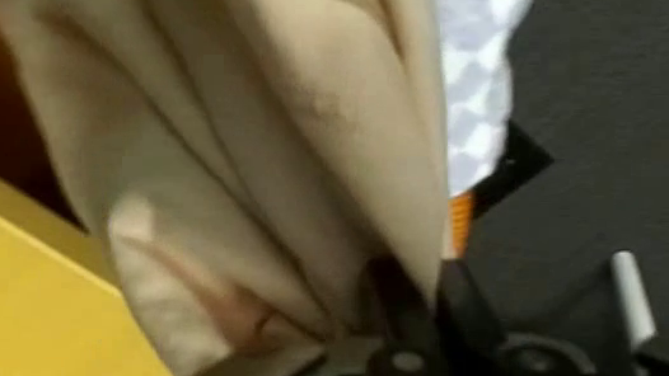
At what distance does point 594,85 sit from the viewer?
1.350 m

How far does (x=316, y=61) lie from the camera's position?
149 mm

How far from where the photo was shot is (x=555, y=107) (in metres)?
1.370

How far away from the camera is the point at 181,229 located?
0.167 m

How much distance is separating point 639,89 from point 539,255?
32.2cm

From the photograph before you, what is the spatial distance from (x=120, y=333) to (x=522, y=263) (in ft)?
3.669

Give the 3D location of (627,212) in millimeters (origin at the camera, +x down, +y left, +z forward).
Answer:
(40, -455, 1497)

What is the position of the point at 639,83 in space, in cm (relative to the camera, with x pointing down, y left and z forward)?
(-14.6, -42.4, 135.5)

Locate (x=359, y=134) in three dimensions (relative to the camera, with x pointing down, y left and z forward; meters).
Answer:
(-0.009, -0.004, 0.150)

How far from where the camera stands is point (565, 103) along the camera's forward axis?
1.368 meters

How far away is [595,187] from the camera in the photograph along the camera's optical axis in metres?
1.461

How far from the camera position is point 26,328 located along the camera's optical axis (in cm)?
50.8

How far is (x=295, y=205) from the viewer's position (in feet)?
0.528

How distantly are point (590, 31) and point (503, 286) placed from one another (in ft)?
1.542

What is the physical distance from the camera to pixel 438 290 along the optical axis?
151 mm

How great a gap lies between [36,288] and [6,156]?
333 millimetres
